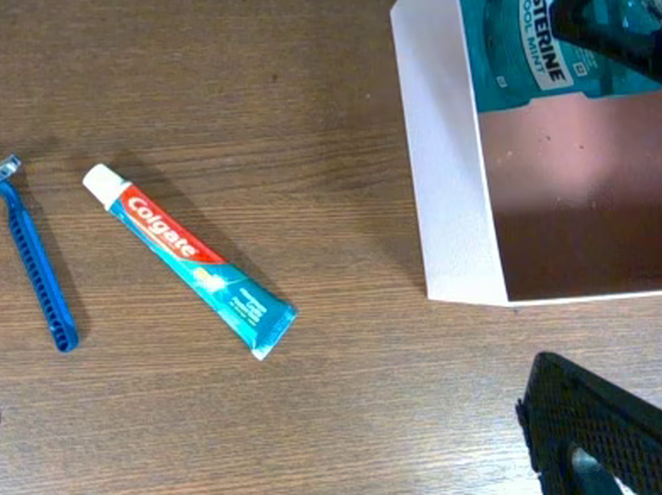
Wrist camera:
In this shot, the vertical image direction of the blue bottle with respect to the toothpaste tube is up.
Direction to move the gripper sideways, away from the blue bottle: left.
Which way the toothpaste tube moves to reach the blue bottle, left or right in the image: right.
